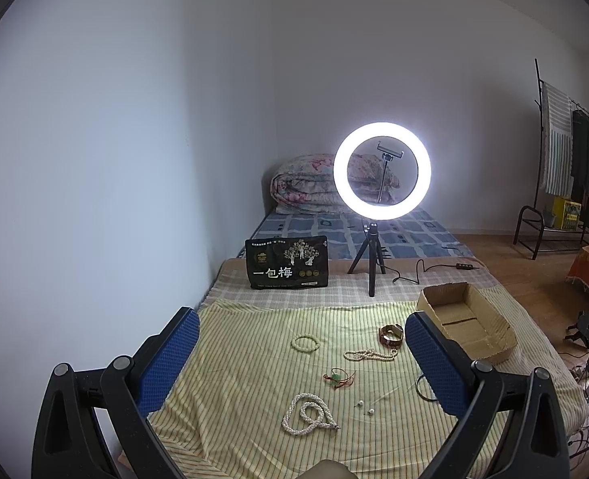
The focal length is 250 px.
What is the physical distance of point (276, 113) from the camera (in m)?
1.648

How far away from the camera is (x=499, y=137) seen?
4.723 ft

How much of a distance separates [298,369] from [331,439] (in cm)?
16.6

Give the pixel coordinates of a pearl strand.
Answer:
(369, 354)

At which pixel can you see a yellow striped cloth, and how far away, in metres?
[238, 388], 0.403 metres

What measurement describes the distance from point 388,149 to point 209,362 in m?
0.647

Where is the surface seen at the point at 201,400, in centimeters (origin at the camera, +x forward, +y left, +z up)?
(36.9, 17.5, -29.8)

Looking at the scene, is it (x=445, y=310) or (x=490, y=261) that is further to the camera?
(x=490, y=261)

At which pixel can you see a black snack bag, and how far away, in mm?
(287, 263), 710 mm

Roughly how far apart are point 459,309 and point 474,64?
2033 millimetres

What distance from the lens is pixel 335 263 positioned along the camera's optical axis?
85.3 centimetres

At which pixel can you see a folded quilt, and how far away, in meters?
[302, 183], 1.369 meters

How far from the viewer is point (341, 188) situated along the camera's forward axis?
0.623 metres

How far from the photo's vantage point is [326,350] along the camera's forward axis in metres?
0.495

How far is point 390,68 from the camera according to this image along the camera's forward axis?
4.617 ft

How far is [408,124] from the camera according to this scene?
5.145ft

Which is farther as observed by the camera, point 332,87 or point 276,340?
point 332,87

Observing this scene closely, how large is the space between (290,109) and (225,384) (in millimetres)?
1717

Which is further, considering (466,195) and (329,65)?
(466,195)

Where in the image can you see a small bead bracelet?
[305, 343]

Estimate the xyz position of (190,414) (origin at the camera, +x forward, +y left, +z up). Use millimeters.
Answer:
(335, 188, -313)

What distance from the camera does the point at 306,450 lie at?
0.934 feet

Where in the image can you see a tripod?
[381,171]
